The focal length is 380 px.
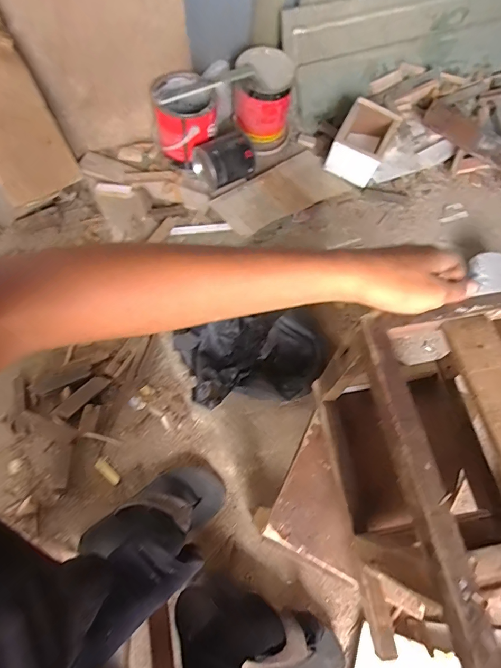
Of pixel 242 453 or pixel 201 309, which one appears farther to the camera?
pixel 242 453

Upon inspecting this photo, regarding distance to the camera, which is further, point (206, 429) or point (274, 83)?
point (274, 83)

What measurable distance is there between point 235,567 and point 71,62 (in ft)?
3.687

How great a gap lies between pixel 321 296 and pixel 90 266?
16.6 cm

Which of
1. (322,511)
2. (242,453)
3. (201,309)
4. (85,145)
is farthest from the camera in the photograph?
(85,145)

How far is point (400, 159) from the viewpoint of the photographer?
1083 millimetres

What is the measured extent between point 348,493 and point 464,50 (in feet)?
4.679

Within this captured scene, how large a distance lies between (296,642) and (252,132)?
116.0 centimetres

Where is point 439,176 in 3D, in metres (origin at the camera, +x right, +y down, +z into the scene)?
(0.532, -0.444, 1.080)

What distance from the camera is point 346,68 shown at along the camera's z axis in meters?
1.064

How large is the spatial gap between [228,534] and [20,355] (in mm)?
618

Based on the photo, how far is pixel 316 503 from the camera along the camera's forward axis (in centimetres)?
53.0

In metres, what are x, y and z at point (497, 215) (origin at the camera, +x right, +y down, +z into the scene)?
(0.677, -0.324, 1.054)

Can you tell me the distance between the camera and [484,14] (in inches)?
45.70

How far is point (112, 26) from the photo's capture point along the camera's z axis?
85.7cm

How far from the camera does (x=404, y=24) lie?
3.581 ft

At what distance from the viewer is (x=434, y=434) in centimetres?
60.3

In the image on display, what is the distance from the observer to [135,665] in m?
0.652

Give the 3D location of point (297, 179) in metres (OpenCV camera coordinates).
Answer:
(0.126, -0.411, 1.024)

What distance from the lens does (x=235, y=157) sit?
0.924 meters

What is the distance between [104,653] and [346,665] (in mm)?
428

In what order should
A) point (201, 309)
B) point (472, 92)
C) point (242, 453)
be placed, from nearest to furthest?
point (201, 309), point (242, 453), point (472, 92)

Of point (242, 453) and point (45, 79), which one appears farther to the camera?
point (45, 79)
